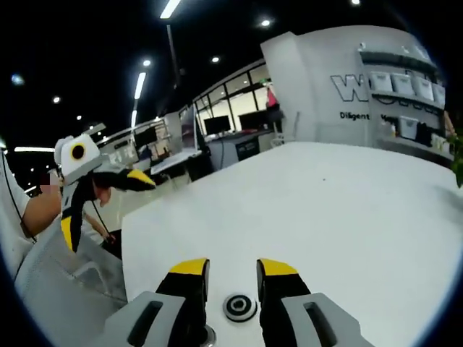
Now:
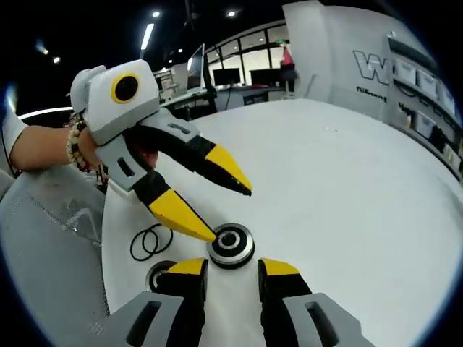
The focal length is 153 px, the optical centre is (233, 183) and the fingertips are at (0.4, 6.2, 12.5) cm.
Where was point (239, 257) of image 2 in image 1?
[246, 315]
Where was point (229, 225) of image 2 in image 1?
[238, 293]
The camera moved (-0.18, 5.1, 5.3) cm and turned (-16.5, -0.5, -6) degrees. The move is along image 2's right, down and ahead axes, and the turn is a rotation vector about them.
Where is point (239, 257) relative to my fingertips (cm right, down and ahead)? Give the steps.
Same point in image 1: (246, 315)
Lens distortion: too large to triangulate
Estimated depth ≈ 11.4 cm
Right of the camera ≈ 0.5 cm
Down from the camera ≈ 6.0 cm
Offset = (right, down, depth) - fingertips = (0.5, 6.0, 11.4) - (0.4, 6.2, 12.5) = (0.1, -0.2, -1.1) cm
Between the fingers? yes
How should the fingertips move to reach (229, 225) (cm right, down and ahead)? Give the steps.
Same point in image 1: (238, 293)
Lens distortion: too large to triangulate
Estimated depth ≈ 14.0 cm
Right of the camera = (x - centre x) × depth / focal length = (229 - 233) × 14.0 / 153 = -0.4 cm
Down from the camera = (y - centre y) × depth / focal length = (225 - 183) × 14.0 / 153 = 3.8 cm
Offset = (right, down, depth) - fingertips = (-0.4, 3.8, 14.0) - (0.4, 6.2, 12.5) = (-0.8, -2.4, 1.5) cm
Between the fingers? no
